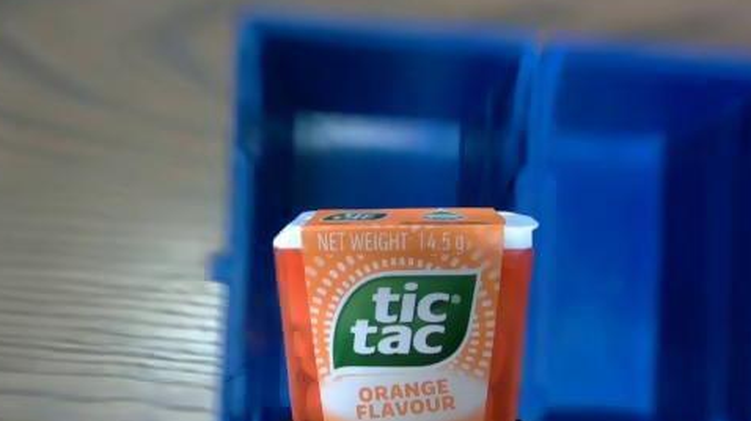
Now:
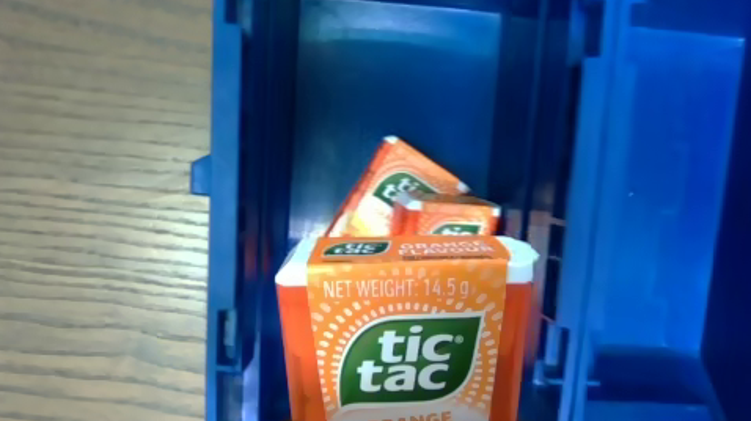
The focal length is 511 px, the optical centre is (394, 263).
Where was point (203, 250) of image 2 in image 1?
[211, 329]
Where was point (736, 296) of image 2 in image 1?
[674, 357]
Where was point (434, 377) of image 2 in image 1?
moved
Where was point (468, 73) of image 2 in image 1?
[435, 175]
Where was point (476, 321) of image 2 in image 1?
moved
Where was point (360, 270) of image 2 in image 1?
moved
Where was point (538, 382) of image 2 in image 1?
out of view
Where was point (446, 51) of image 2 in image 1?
[416, 158]
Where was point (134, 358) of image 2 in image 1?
out of view
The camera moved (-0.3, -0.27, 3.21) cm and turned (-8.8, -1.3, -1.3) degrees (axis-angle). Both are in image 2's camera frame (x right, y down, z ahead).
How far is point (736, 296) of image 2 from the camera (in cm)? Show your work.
Match in image 1: (674, 357)
Lens distortion: small
Without the rotation = (674, 357) rotated by (8.8, 1.3, 1.3) degrees = (683, 285)
Parallax in x = 683 - 736 = -53 px
Pixels from centre = 683 - 394 = 289 px
Depth = (focal length * move right - pixels from centre * move ahead) / parallax = (511 * (-0.3) - 289 * 3.21) / (-53) = (-153.3 - 927.69) / (-53) = -1080.99 / (-53) = 20.4 cm
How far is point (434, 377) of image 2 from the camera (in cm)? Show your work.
Match in image 1: it moved, so can't triangulate
Depth: about 7.7 cm
